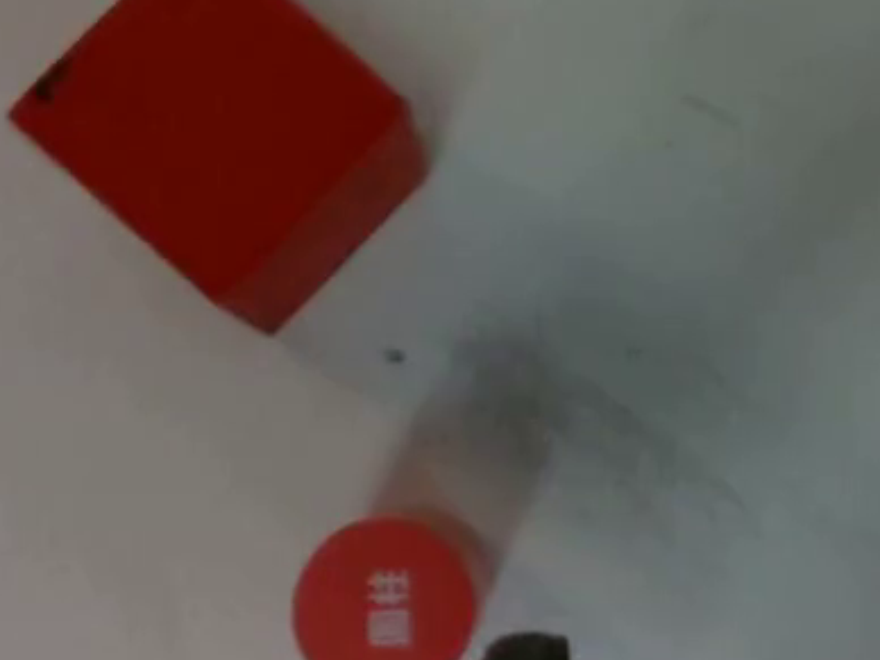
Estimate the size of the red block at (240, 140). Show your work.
Real size ~ 6.2 cm
Endpoints: (104, 16), (356, 245)
Apparent size = sqrt((356 - 104)**2 + (245 - 16)**2) = 341 px
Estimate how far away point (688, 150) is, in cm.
29.0
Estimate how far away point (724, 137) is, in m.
0.291
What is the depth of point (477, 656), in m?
0.272
